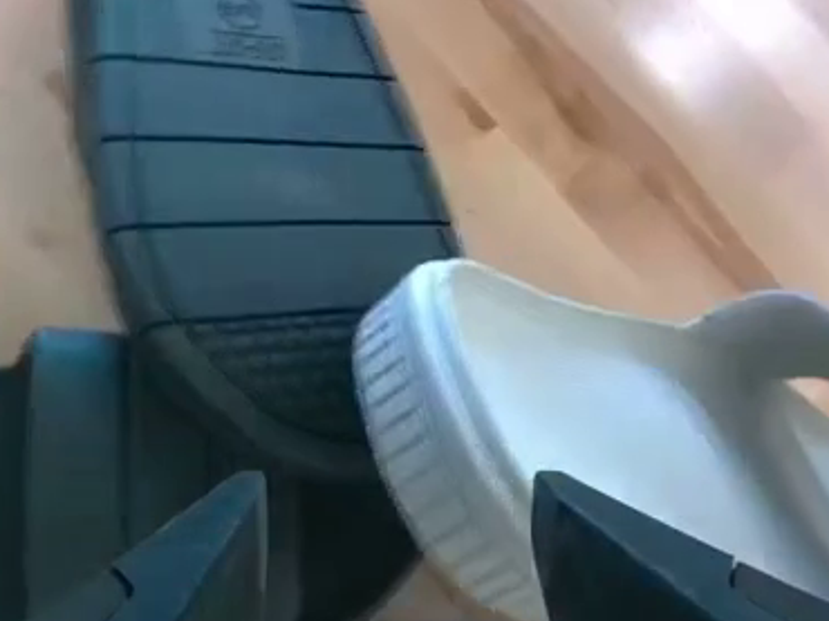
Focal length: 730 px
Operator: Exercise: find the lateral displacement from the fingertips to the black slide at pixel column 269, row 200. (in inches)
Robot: 1.2 inches to the left
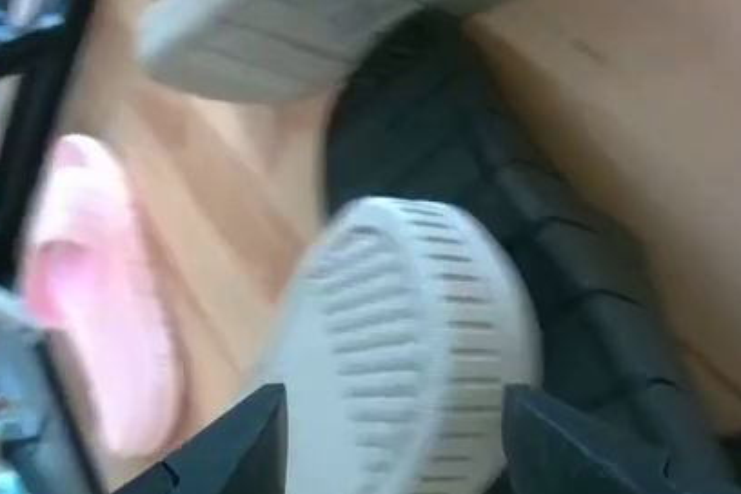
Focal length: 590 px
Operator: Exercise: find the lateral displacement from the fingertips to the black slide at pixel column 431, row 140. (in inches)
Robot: 0.6 inches to the right
